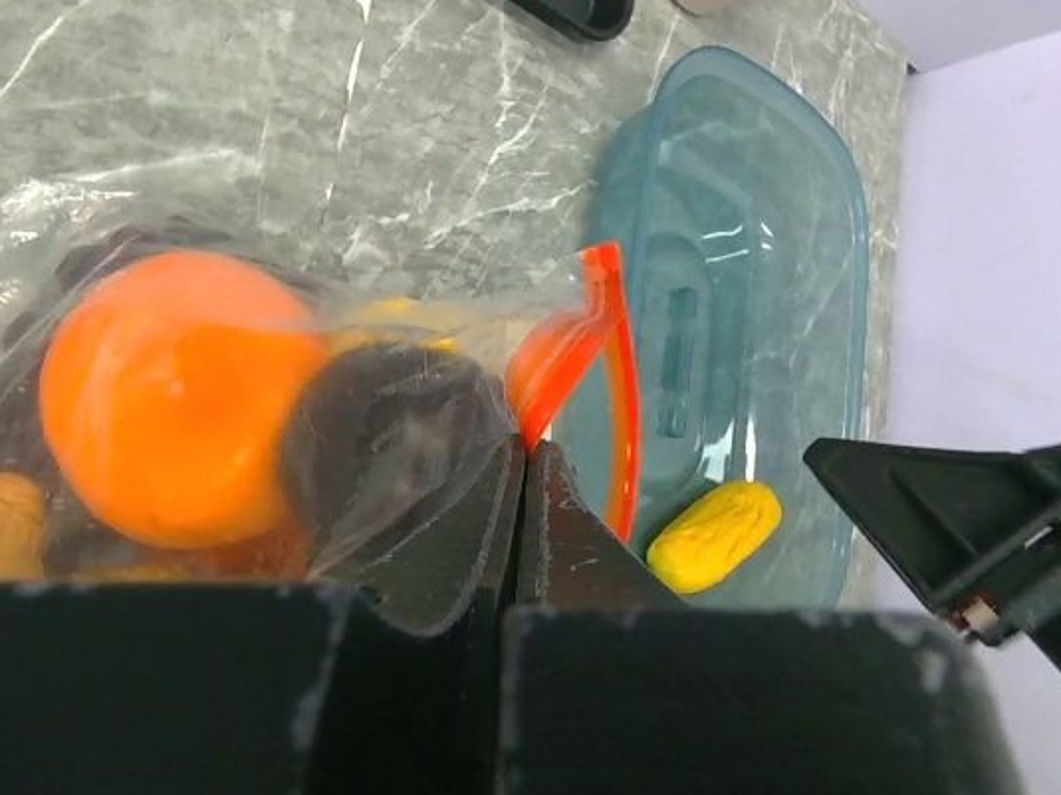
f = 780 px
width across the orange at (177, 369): 7.1 centimeters
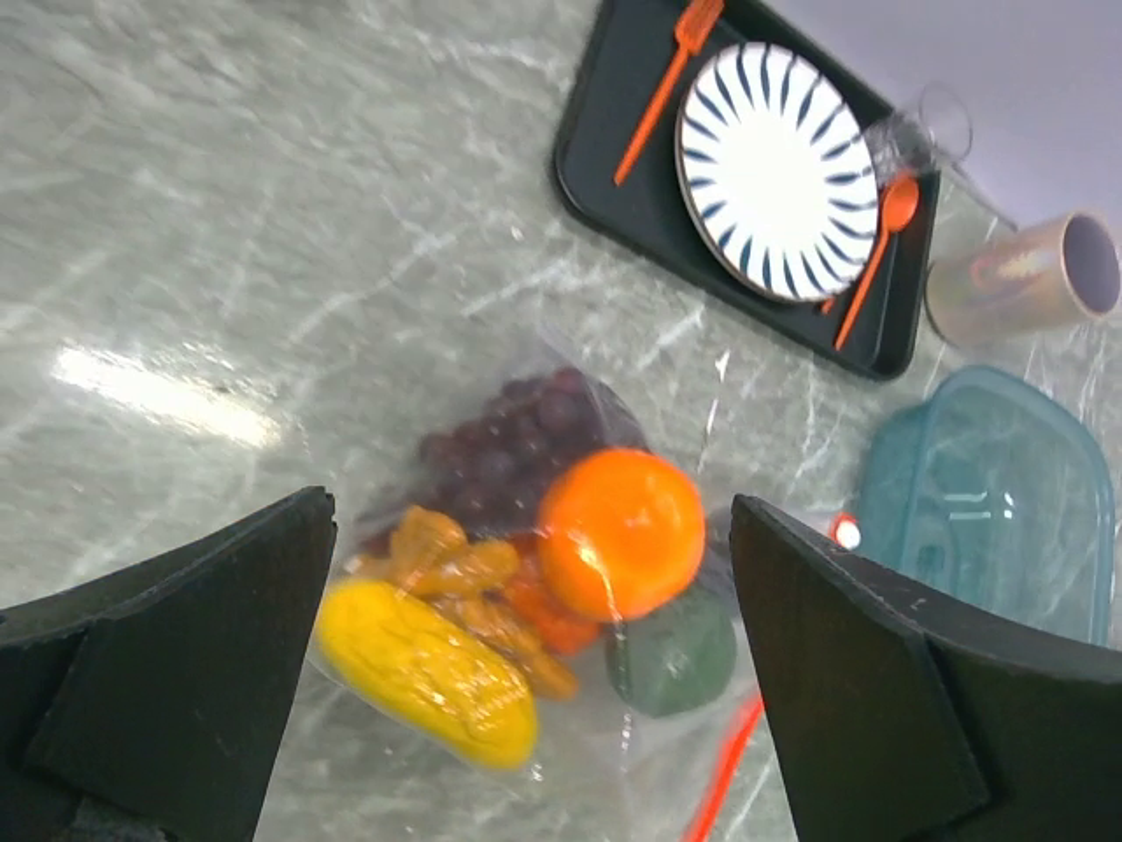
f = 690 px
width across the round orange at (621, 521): 7.8 centimeters
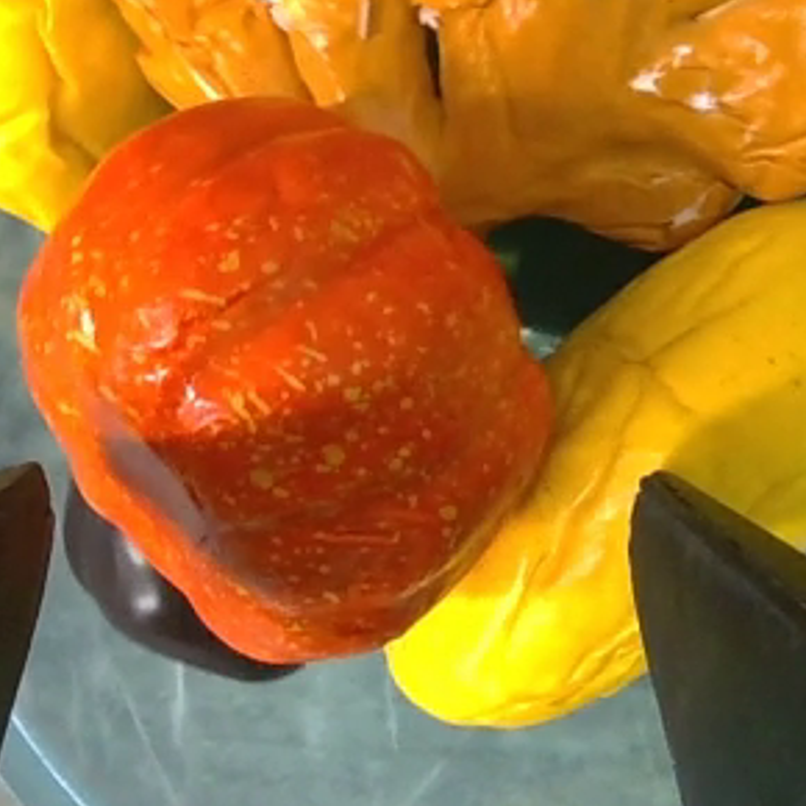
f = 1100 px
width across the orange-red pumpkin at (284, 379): 6.3 centimeters
